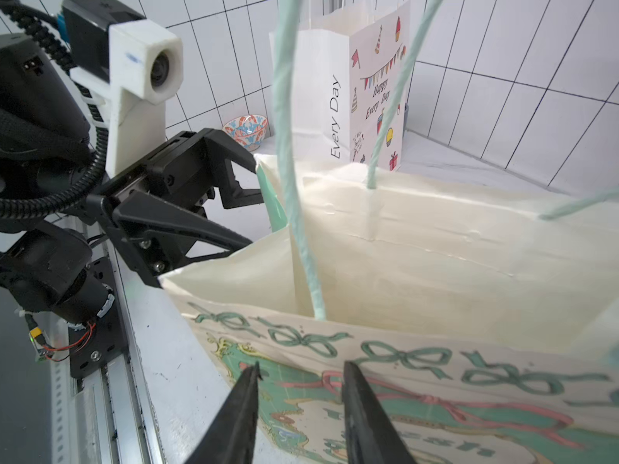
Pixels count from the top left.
**closest to cam between point [464, 105] and point [138, 352]?**
point [138, 352]

**closest to cam between point [456, 96] and point [204, 403]?**
point [204, 403]

**closest to cam between point [456, 50] and point [52, 239]?**
point [52, 239]

**Can you measure point [456, 50] to point [204, 403]?**
714mm

